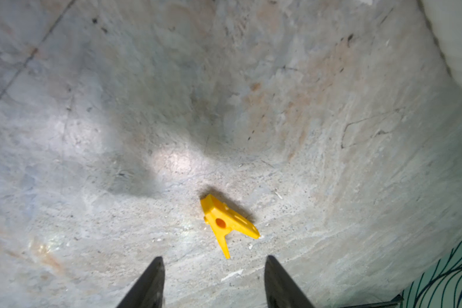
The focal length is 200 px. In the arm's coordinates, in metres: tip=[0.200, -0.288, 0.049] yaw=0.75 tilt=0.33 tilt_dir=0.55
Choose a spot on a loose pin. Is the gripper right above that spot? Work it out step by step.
Loose pin: at (225, 224)
Spot straight below the gripper: (194, 201)
Gap right in the image: about 0.018 m
Gap up in the image: about -0.016 m
Image right, in the arm's axes = (cos(yaw), sin(yaw)) = (cos(0.75), sin(0.75)) = (0.732, 0.682)
Image up, in the arm's axes = (-sin(yaw), cos(yaw)) = (-0.682, 0.732)
Move = gap right * image right + gap up * image up = 0.018 * (0.732, 0.682) + (-0.016) * (-0.682, 0.732) = (0.024, 0.001) m
Target = tip + move = (0.200, -0.288) + (0.024, 0.001) = (0.224, -0.287) m
Length of the move = sqrt(0.024^2 + 0.001^2) = 0.024 m
Lined up (within 0.02 m)? 0.024 >= 0.02, so no
